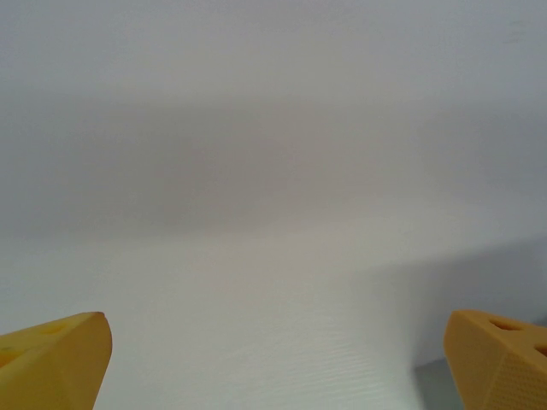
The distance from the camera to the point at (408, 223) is 268 mm.
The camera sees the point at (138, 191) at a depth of 228 mm.
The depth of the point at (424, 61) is 317 mm.
